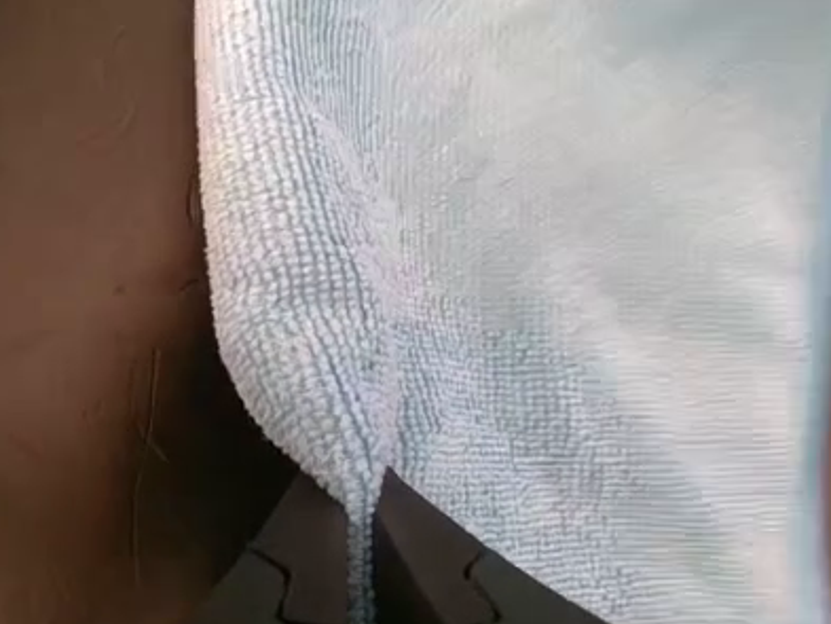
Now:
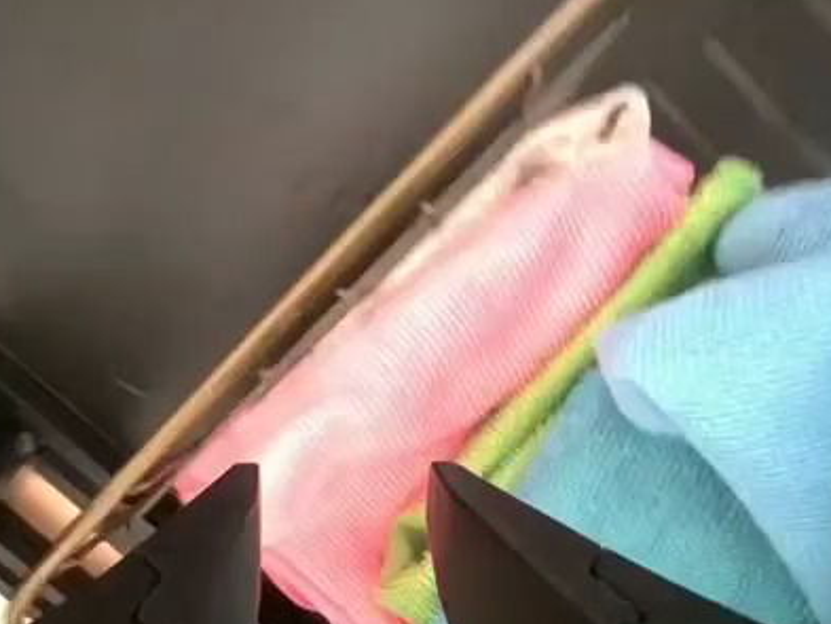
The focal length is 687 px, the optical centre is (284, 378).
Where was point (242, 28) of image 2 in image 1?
out of view
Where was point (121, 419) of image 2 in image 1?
out of view
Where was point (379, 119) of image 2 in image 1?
out of view
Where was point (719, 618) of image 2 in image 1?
on the gripper
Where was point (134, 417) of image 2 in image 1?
out of view
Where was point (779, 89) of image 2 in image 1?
out of view
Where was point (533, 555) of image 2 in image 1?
on the gripper
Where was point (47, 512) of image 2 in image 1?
out of view
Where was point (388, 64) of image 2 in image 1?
out of view
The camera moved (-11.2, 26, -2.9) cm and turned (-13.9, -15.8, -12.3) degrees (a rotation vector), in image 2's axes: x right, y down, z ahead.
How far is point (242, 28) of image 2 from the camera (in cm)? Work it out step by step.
Same point in image 1: out of view, so can't triangulate
Estimated depth ≈ 22.8 cm
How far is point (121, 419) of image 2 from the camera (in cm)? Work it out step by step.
Same point in image 1: out of view, so can't triangulate
Estimated depth ≈ 27.0 cm
